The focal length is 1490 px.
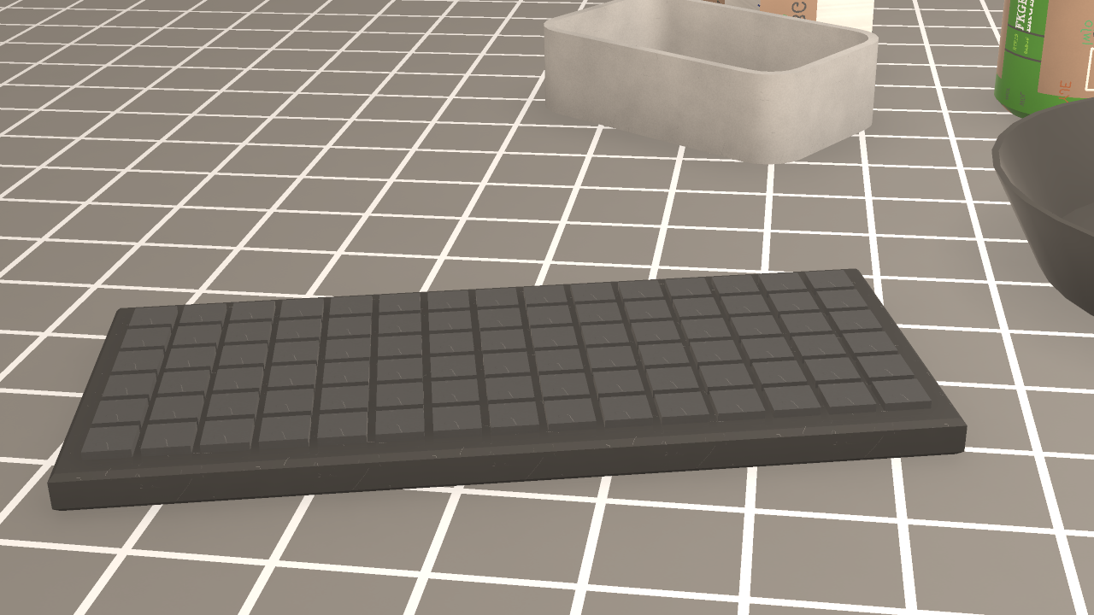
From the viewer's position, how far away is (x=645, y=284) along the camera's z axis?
1.952 feet

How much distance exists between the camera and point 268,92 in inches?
35.54

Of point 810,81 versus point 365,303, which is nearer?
point 365,303

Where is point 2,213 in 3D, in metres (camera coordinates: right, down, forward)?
(-0.265, -0.046, 0.728)

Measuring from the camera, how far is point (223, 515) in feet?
1.573

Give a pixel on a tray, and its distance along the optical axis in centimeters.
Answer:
(708, 89), 77.5 centimeters

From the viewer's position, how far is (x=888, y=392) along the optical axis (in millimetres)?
510

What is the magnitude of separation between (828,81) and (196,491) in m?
0.429

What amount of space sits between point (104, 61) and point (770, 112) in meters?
0.459

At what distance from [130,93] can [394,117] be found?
17.5cm

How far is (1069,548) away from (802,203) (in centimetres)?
29.5

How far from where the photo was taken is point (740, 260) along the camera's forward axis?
65.8cm

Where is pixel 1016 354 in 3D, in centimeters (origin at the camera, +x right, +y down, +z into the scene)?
(18.0, 1.8, 57.1)

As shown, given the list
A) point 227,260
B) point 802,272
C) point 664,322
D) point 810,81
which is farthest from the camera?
point 810,81

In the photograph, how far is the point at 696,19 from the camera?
89.5 cm

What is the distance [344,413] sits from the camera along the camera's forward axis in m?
0.504

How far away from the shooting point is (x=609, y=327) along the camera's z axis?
1.838 feet
